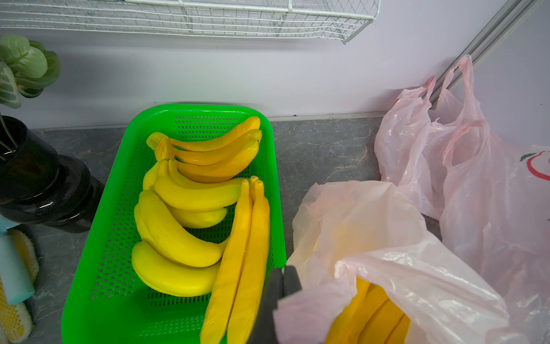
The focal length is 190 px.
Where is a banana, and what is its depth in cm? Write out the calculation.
Position in the image: (192, 251)
Edge pixels: (139, 211), (216, 262)
Apparent size = sqrt((216 - 139)**2 + (262 - 211)**2) = 92 px
True size ~ 13.2 cm
Depth = focal length * true size / apparent size = 190 * 13.2 / 92 = 27.3 cm
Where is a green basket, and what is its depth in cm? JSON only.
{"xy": [115, 311], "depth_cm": 26.4}
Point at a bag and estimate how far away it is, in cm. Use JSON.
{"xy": [485, 188], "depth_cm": 38.1}
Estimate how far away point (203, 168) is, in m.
0.39
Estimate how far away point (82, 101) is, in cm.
42.5
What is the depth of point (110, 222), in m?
0.28
